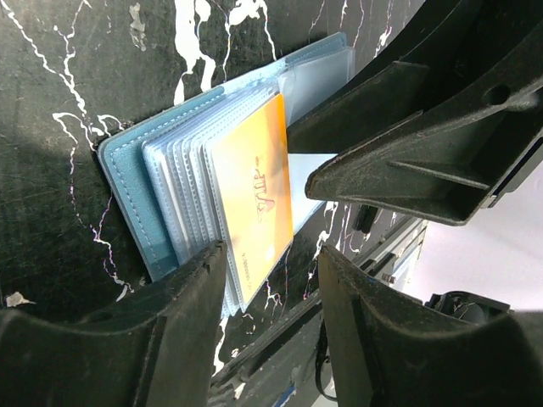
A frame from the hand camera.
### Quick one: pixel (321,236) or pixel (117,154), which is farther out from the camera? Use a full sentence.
For pixel (117,154) versus pixel (321,236), the deeper object is pixel (321,236).

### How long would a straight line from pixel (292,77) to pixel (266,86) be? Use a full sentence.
Pixel (292,77) and pixel (266,86) sit about 2.0cm from each other.

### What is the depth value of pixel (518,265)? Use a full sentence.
From where the picture was taken, pixel (518,265) is about 57.9cm away.

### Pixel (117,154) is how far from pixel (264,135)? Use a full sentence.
From pixel (264,135) to pixel (117,154) it is 6.4cm.

